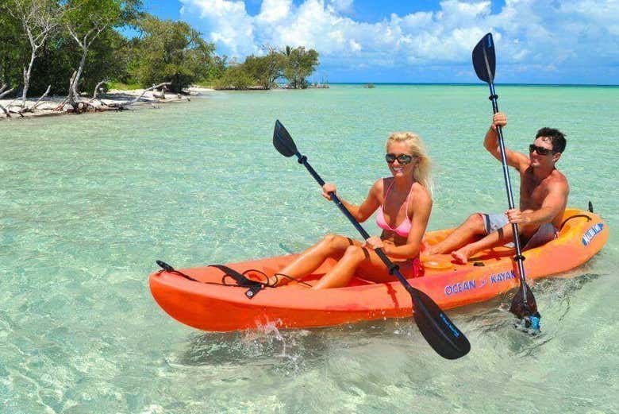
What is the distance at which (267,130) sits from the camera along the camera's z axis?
18047 mm

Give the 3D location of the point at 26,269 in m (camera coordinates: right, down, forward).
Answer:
(-2.78, 0.62, 5.13)

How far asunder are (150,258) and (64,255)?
906mm

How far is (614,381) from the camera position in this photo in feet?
11.1

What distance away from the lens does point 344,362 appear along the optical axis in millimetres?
3576

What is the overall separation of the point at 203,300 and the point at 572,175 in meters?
9.03

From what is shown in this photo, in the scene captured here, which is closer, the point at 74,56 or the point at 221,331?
the point at 221,331

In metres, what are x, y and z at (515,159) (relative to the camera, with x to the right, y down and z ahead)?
(2.05, -0.47, 5.19)

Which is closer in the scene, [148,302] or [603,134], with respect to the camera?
[148,302]

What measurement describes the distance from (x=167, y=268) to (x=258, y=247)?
258cm

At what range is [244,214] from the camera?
7.34m

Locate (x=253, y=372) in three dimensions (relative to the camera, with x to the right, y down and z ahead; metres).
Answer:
(-0.37, 1.09, 3.45)

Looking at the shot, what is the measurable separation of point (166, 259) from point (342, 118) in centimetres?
1899

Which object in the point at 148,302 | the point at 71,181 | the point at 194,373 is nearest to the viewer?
the point at 194,373

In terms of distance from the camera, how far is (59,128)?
662 inches

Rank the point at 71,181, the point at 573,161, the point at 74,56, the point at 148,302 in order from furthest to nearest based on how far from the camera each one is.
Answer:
the point at 74,56 > the point at 573,161 > the point at 71,181 > the point at 148,302

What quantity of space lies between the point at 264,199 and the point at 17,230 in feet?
11.3

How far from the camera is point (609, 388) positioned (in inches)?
130

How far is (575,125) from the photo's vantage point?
20172 mm

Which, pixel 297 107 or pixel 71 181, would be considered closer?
pixel 71 181

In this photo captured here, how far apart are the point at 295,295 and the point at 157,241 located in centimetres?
302

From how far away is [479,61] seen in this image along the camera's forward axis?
21.1 feet

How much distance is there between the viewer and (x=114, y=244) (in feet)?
19.5
